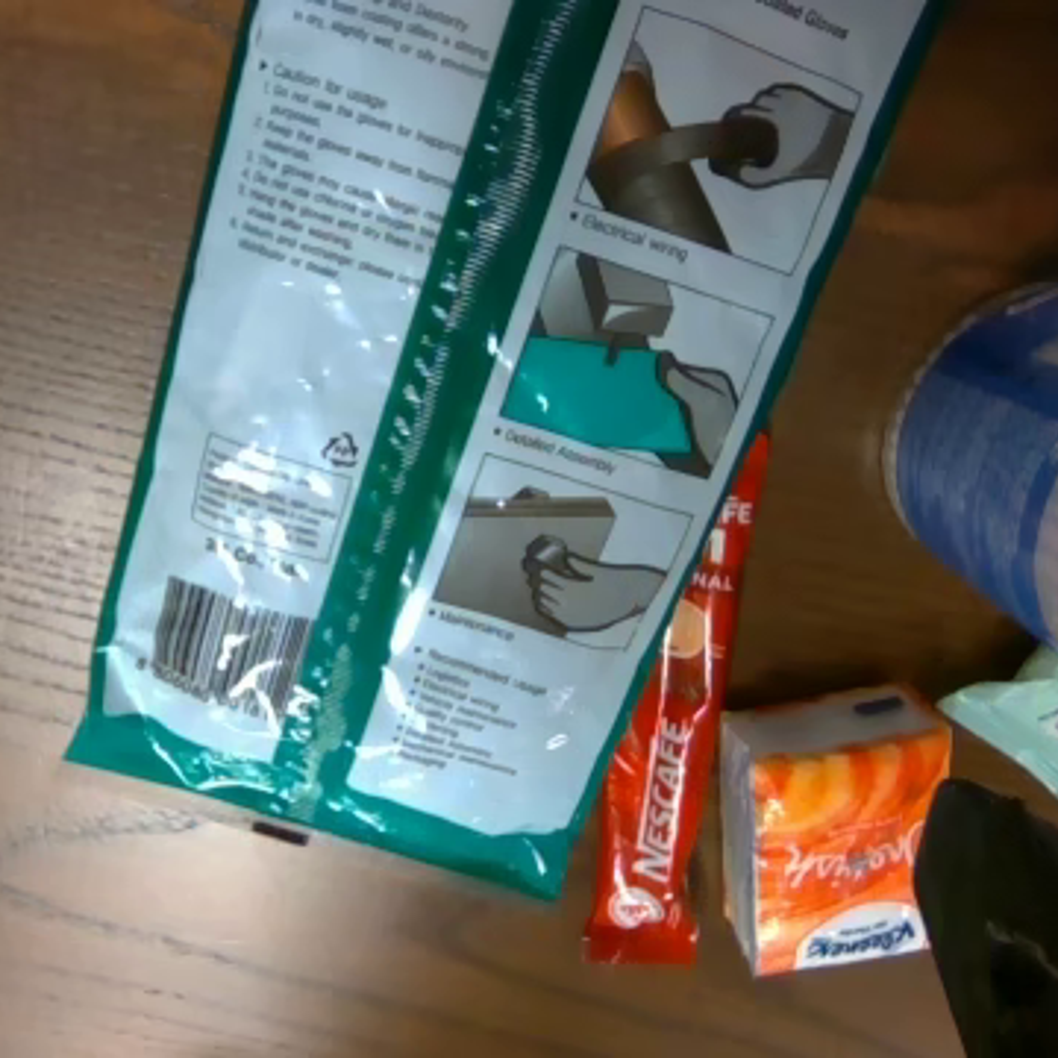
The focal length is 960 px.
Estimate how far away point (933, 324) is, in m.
0.22
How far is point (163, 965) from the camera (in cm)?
29.1
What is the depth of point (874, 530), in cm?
24.1
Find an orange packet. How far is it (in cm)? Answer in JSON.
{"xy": [833, 762], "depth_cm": 23.4}
